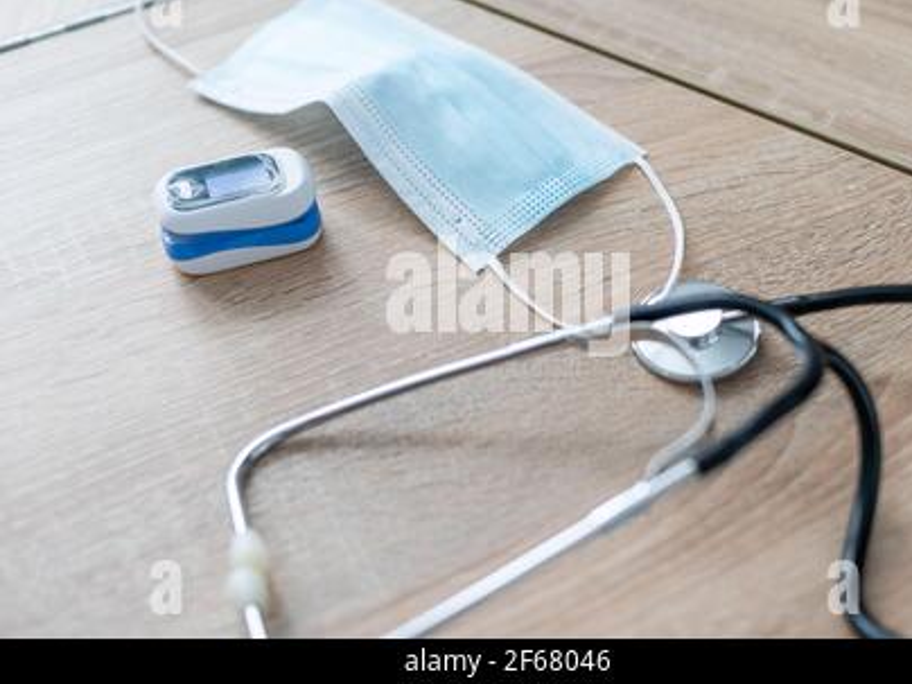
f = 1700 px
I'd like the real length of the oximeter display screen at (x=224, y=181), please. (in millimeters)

Probably 41 millimeters.

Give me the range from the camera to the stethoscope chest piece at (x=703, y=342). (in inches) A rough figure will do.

It's 23 inches away.

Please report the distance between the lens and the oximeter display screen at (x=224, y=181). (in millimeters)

Depth: 631 millimeters.

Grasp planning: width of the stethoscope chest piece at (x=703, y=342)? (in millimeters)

Somewhere near 43 millimeters.

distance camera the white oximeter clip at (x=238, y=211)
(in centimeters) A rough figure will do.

Somewhere near 62 centimeters.

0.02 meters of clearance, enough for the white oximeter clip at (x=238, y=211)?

No

